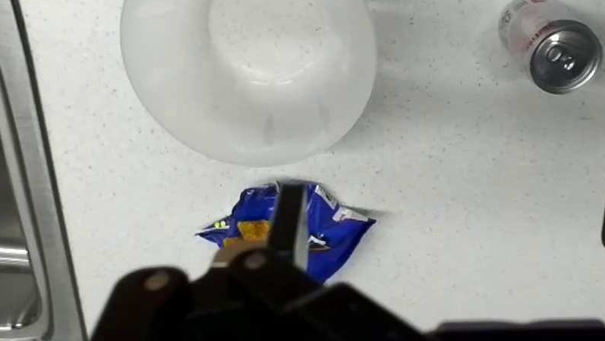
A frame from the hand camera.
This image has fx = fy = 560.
Roughly how far is the packet at x=338, y=245 from the bowl at x=177, y=41 in the actual scene in m? 0.275
What's the as-the-crow-flies distance from point x=595, y=186 to point x=171, y=68 in m? 0.436
Say the depth of the bowl at x=177, y=41. Use m. 0.488
How far is the packet at x=338, y=245 from where the picture was taken in m? 0.616
